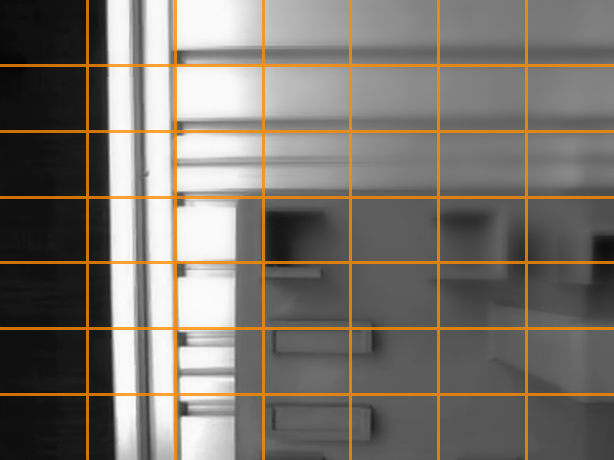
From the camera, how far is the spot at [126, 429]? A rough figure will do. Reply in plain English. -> The spot at [126, 429] sits about 365 millimeters away.
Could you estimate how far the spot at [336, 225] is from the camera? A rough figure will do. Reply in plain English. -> It's 367 millimeters away.
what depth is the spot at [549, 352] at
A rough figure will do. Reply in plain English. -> Roughly 259 millimeters.
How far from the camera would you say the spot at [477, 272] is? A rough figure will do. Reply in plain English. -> Depth: 324 millimeters.
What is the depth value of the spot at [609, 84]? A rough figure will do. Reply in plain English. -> 376 millimeters from the camera.
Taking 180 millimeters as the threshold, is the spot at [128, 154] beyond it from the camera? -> yes
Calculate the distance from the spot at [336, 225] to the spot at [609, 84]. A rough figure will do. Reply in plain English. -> I get 176 millimeters.
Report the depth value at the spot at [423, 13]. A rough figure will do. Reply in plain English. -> It's about 380 millimeters away.
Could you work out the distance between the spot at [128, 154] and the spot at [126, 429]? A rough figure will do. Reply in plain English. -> My estimate is 157 millimeters.
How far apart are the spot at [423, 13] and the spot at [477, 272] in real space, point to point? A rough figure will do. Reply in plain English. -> Around 155 millimeters.
